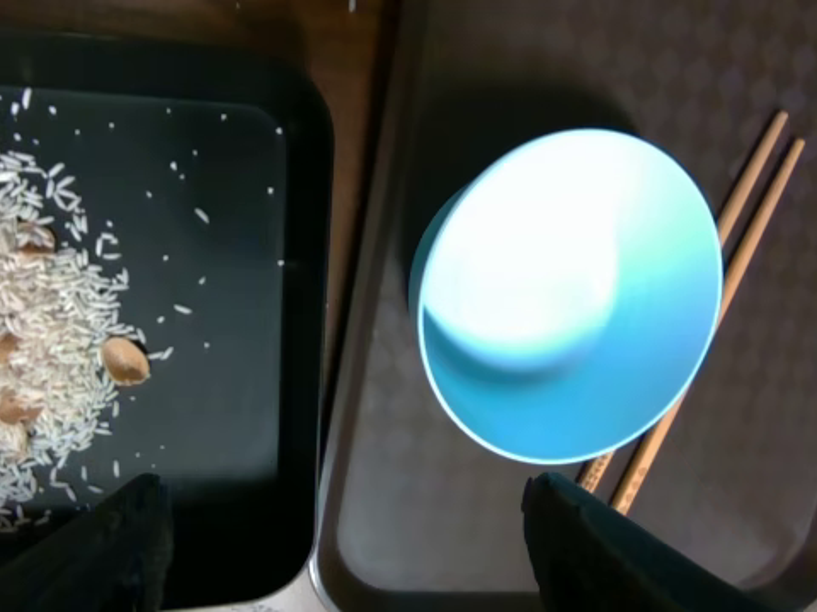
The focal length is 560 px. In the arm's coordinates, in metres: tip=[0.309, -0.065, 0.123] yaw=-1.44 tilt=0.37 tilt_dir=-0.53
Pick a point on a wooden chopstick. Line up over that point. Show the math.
Wooden chopstick: at (746, 181)
Where the gripper would land: (266, 337)
Gap right in the picture ~ 0.219 m
Gap up in the picture ~ 0.066 m
Picture right, in the arm's axes = (cos(yaw), sin(yaw)) = (cos(-1.44), sin(-1.44)) = (0.130, -0.991)
Picture up, in the arm's axes = (-sin(yaw), cos(yaw)) = (0.991, 0.130)
Move = gap right * picture right + gap up * picture up = 0.219 * (0.130, -0.991) + 0.066 * (0.991, 0.130) = (0.094, -0.208) m
New position = tip + move = (0.309, -0.065) + (0.094, -0.208) = (0.403, -0.273) m
Length of the move = sqrt(0.094**2 + (-0.208)**2) = 0.228 m
Lined up already (within 0.02 m)? 0.228 >= 0.02, so no
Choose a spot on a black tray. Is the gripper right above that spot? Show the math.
Black tray: at (217, 424)
Where the gripper would land: (266, 337)
Gap right in the picture ~ -0.020 m
Gap up in the picture ~ -0.036 m
Picture right, in the arm's axes = (cos(yaw), sin(yaw)) = (cos(-1.44), sin(-1.44)) = (0.130, -0.991)
Picture up, in the arm's axes = (-sin(yaw), cos(yaw)) = (0.991, 0.130)
Move = gap right * picture right + gap up * picture up = -0.020 * (0.130, -0.991) + (-0.036) * (0.991, 0.130) = (-0.038, 0.015) m
New position = tip + move = (0.309, -0.065) + (-0.038, 0.015) = (0.271, -0.050) m
Length of the move = sqrt((-0.038)**2 + 0.015**2) = 0.041 m
Lined up (within 0.02 m)? 0.041 >= 0.02, so no
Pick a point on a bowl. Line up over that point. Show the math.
Bowl: at (565, 279)
Where the gripper would land: (266, 337)
Gap right in the picture ~ 0.129 m
Gap up in the picture ~ 0.021 m
Picture right, in the arm's axes = (cos(yaw), sin(yaw)) = (cos(-1.44), sin(-1.44)) = (0.130, -0.991)
Picture up, in the arm's axes = (-sin(yaw), cos(yaw)) = (0.991, 0.130)
Move = gap right * picture right + gap up * picture up = 0.129 * (0.130, -0.991) + 0.021 * (0.991, 0.130) = (0.038, -0.125) m
New position = tip + move = (0.309, -0.065) + (0.038, -0.125) = (0.347, -0.190) m
Length of the move = sqrt(0.038**2 + (-0.125)**2) = 0.131 m
Lined up already (within 0.02 m)? 0.131 >= 0.02, so no
